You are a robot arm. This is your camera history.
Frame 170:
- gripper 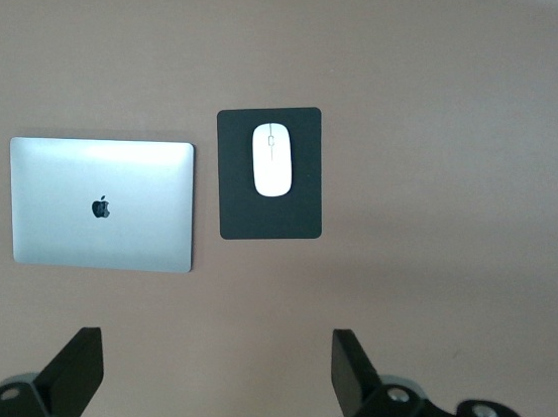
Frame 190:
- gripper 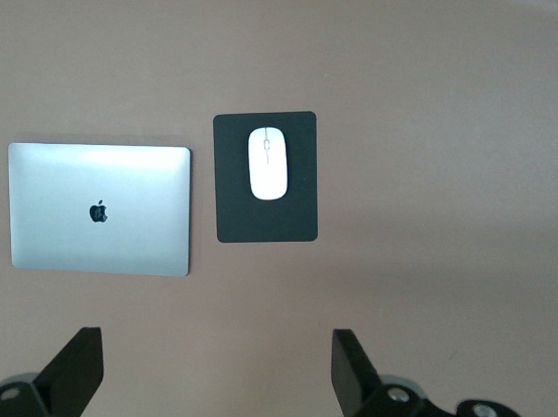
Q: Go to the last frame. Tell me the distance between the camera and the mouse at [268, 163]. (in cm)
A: I'd say 61.0 cm.
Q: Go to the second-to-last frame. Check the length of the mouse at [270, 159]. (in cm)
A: It's about 11.4 cm long.
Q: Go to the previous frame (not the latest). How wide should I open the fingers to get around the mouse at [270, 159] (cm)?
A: Roughly 5.9 cm.
